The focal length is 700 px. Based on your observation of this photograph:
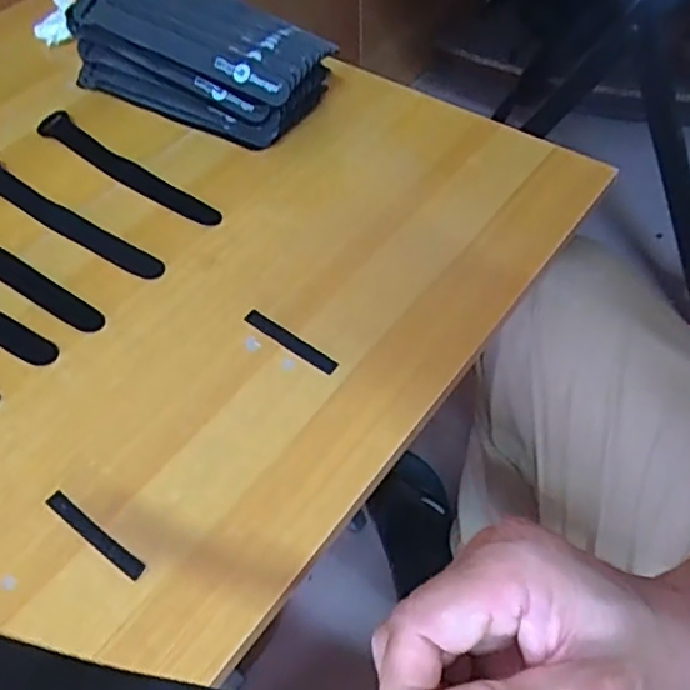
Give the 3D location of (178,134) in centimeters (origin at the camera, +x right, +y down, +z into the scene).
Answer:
(-13.4, -17.0, 56.2)

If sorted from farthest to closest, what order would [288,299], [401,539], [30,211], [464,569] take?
[401,539]
[30,211]
[288,299]
[464,569]

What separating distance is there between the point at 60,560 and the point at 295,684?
19.70 inches

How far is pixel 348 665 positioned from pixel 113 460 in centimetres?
52.2

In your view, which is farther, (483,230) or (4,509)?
(483,230)

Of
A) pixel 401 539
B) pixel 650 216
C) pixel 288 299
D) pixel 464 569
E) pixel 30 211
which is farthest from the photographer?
pixel 650 216

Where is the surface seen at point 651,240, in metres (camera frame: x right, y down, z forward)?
(0.510, -0.173, 1.158)

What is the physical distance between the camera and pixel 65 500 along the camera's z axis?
373mm

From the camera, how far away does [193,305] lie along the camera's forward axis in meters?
0.450

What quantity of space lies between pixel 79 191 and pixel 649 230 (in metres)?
0.958

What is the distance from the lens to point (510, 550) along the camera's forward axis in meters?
0.217

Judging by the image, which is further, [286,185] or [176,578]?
[286,185]

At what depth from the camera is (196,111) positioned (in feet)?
1.786

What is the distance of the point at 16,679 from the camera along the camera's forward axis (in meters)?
0.189

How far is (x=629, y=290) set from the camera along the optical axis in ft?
1.616

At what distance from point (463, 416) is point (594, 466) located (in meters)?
0.425

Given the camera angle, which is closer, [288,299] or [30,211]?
[288,299]

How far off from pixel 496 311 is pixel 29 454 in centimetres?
29.7

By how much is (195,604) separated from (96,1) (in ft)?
1.489

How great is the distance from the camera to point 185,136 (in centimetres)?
55.8

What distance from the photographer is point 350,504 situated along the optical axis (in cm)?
36.7

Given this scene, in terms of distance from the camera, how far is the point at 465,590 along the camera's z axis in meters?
0.215

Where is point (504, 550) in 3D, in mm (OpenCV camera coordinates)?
(50, 64, 218)
